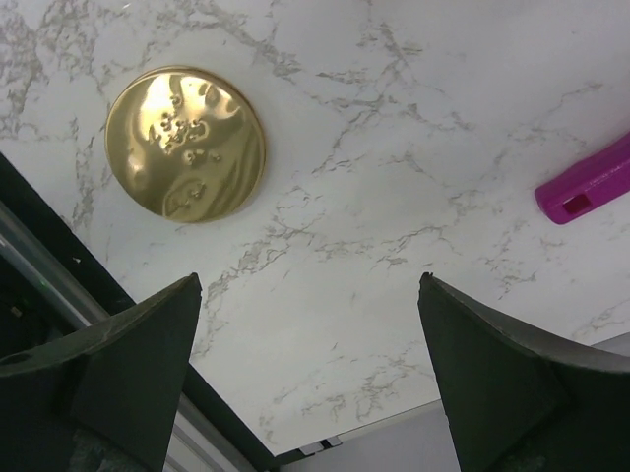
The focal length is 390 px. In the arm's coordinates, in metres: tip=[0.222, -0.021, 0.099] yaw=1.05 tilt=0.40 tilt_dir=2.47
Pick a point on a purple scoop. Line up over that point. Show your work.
Purple scoop: pixel (598, 179)
Where the gripper would land: (298, 202)
Gap right in the image ≈ 0.162 m
Gap up in the image ≈ 0.021 m
Image right, in the arm's axes = (cos(yaw), sin(yaw)) = (cos(1.05), sin(1.05)) = (0.498, 0.867)
Image up, in the arm's axes = (-sin(yaw), cos(yaw)) = (-0.867, 0.498)
Move = gap right · image right + gap up · image up = 0.162 · (0.498, 0.867) + 0.021 · (-0.867, 0.498) = (0.062, 0.151) m
Target = tip + move = (0.222, -0.021) + (0.062, 0.151) = (0.284, 0.130) m
Distance to move = √(0.062² + 0.151²) = 0.163 m
Lined up before moving (within 0.02 m)? 0.163 ≥ 0.02, so no
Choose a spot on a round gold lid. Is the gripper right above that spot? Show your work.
Round gold lid: pixel (184, 138)
Where the gripper would land: (298, 202)
Gap right in the image ≈ -0.061 m
Gap up in the image ≈ 0.041 m
Image right, in the arm's axes = (cos(yaw), sin(yaw)) = (cos(1.05), sin(1.05)) = (0.498, 0.867)
Image up, in the arm's axes = (-sin(yaw), cos(yaw)) = (-0.867, 0.498)
Move = gap right · image right + gap up · image up = -0.061 · (0.498, 0.867) + 0.041 · (-0.867, 0.498) = (-0.066, -0.032) m
Target = tip + move = (0.222, -0.021) + (-0.066, -0.032) = (0.156, -0.053) m
Distance to move = √((-0.066)² + (-0.032)²) = 0.073 m
Lined up (within 0.02 m)? 0.073 ≥ 0.02, so no
